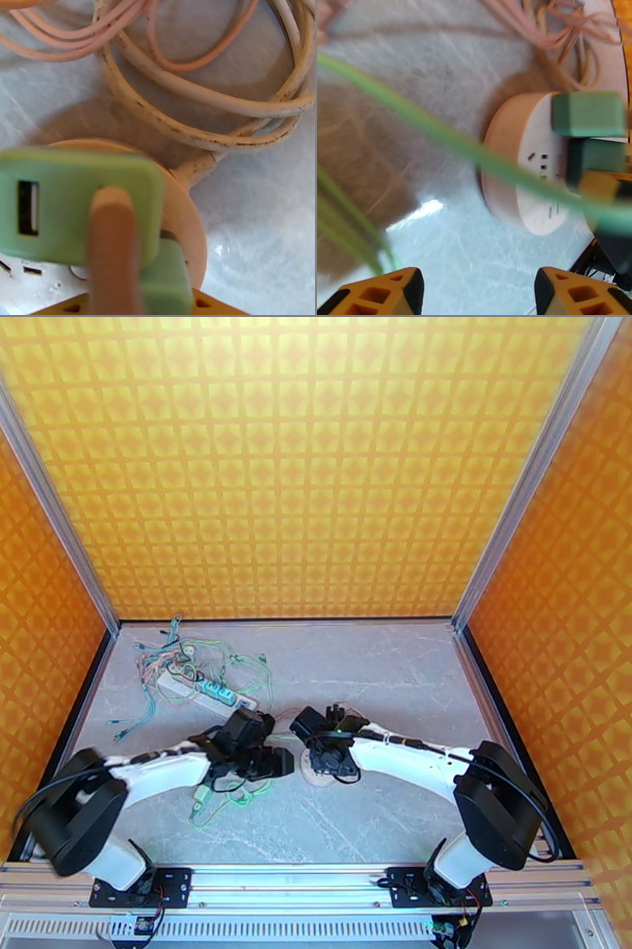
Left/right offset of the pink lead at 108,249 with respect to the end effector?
0.7 cm to the left
